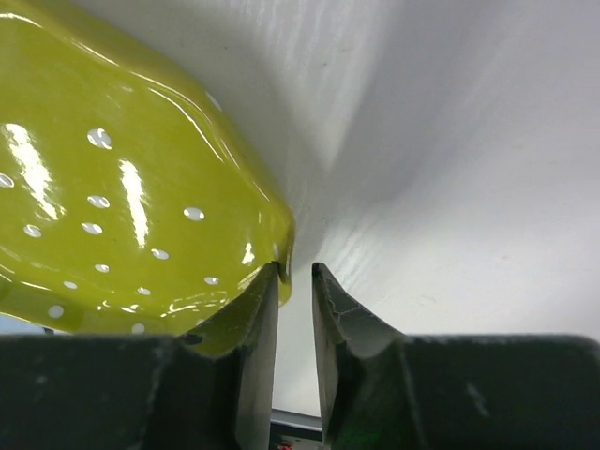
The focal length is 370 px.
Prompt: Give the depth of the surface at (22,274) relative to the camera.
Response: 19.4 centimetres

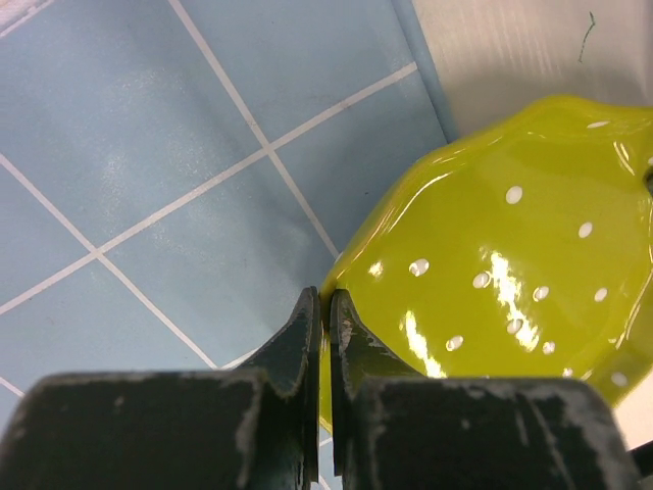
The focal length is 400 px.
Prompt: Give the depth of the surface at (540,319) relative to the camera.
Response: 19.7 centimetres

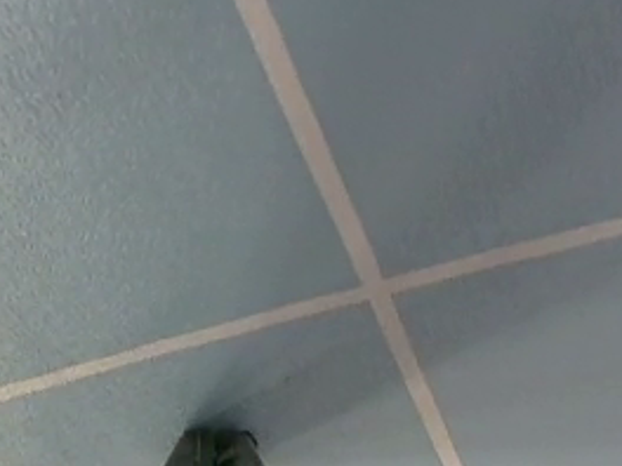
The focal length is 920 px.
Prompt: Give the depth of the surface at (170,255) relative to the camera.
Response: 11.5 centimetres

